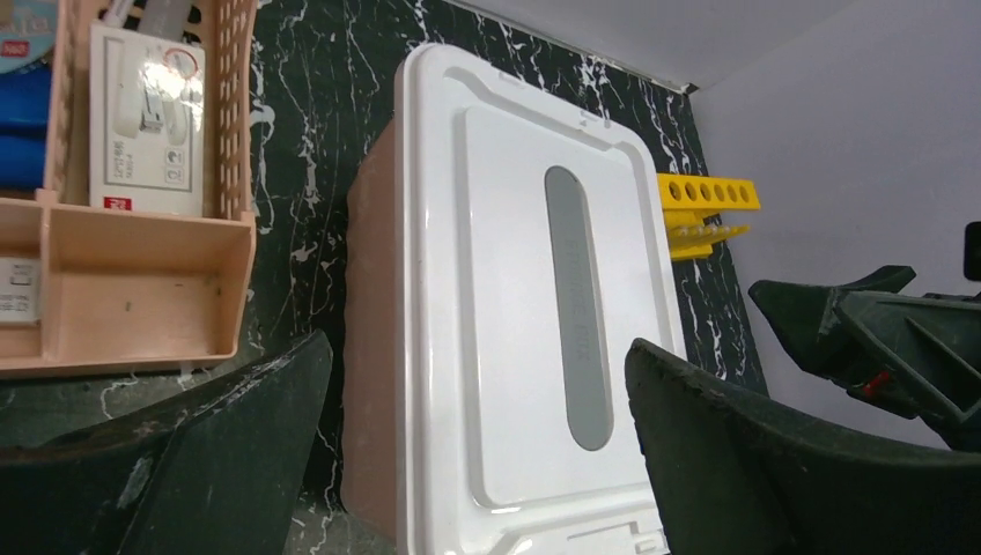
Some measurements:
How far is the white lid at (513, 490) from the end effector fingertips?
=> 12.5 cm
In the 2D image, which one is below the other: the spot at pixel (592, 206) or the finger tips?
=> the finger tips
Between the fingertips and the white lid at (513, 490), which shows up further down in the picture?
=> the white lid at (513, 490)
